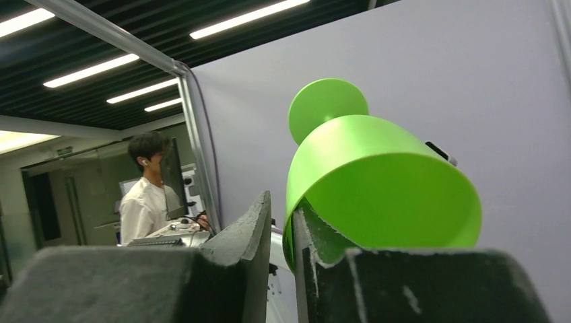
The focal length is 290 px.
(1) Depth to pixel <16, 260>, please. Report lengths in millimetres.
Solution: 3693 millimetres.
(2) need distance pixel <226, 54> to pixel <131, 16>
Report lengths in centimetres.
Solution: I get 92.6 centimetres.
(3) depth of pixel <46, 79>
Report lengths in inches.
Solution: Roughly 112.4 inches.
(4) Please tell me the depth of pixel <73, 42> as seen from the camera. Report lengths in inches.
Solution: Close to 95.2 inches.
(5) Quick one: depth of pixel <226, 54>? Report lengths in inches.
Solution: Looks like 113.6 inches.
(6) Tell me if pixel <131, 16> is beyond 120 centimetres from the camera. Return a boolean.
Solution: true
